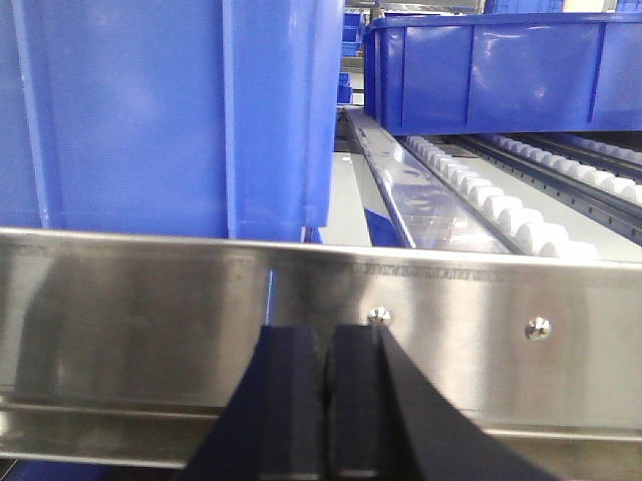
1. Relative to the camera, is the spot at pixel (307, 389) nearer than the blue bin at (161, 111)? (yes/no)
yes
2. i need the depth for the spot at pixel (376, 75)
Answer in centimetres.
about 84.2 centimetres
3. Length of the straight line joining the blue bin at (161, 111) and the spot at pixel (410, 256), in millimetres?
about 111 millimetres
